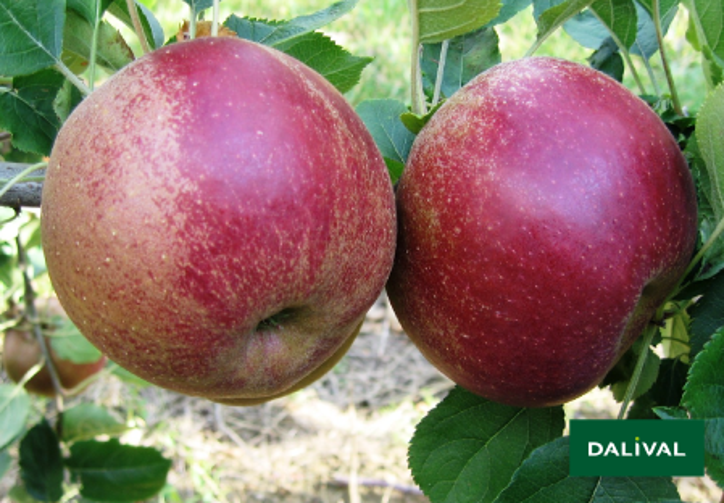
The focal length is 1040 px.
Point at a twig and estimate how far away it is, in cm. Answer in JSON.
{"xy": [39, 332], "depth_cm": 45.9}
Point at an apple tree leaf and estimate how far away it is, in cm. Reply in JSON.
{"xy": [708, 402], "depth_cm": 25.3}
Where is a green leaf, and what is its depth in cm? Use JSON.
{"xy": [326, 58], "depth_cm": 30.9}
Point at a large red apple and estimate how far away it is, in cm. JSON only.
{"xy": [220, 220], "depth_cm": 23.1}
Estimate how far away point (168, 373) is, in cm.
24.7
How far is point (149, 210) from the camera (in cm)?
23.2
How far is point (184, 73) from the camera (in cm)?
24.4
